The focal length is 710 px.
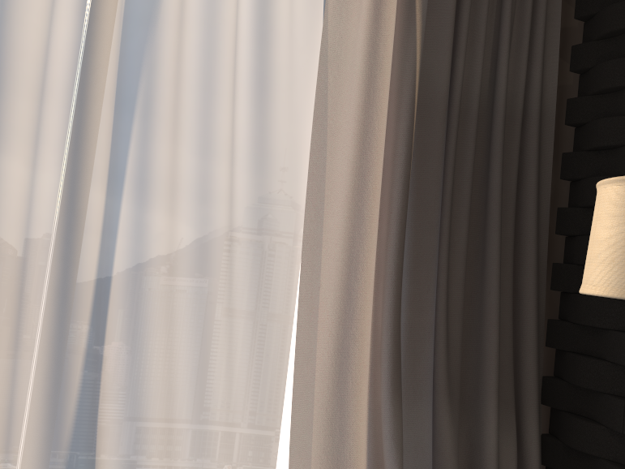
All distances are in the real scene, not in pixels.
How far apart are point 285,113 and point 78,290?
76 centimetres

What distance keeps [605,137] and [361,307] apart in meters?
1.00

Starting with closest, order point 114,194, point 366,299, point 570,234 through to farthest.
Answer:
point 114,194
point 366,299
point 570,234

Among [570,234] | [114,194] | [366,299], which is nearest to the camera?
[114,194]

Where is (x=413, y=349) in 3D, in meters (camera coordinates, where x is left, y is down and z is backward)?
(-0.32, 0.36, -2.27)

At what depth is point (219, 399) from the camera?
6.77ft

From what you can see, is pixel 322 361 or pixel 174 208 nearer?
pixel 174 208

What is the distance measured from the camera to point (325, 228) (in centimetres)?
219

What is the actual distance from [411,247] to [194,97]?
0.83 meters

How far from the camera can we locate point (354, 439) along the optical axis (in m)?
2.15

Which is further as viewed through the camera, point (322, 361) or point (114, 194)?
point (322, 361)

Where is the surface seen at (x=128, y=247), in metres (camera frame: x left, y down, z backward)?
(0.49, 0.03, -1.97)

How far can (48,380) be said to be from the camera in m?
1.89

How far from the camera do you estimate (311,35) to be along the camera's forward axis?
219 centimetres

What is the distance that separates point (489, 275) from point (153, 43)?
1.28 meters

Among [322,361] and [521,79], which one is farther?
[521,79]

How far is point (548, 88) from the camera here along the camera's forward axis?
2.59 metres

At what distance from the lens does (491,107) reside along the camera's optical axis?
250 centimetres

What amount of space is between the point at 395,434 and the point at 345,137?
0.91 metres

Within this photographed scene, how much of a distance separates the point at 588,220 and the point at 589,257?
42.9 inches

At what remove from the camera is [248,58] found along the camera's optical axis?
2.12m

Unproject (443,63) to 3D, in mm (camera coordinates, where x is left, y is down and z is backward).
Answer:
(-438, -570, -2331)

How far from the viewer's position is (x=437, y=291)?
7.61 ft
